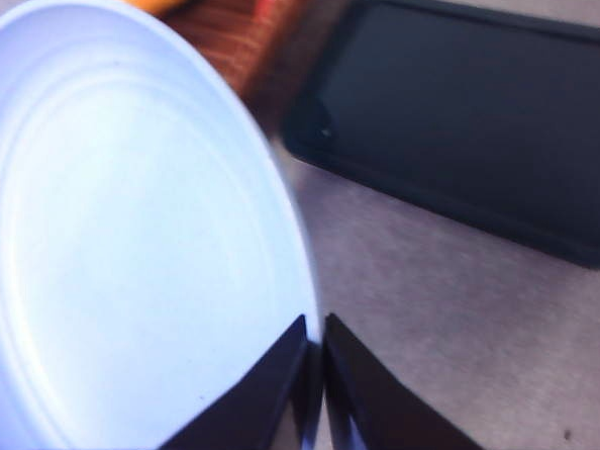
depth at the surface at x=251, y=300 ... 157 millimeters
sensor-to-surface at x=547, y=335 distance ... 271 millimeters
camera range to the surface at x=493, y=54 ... 331 millimeters
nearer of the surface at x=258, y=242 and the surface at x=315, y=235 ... the surface at x=258, y=242
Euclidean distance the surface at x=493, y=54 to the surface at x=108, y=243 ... 293 millimeters
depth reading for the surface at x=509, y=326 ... 279 millimeters
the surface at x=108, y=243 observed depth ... 193 millimeters
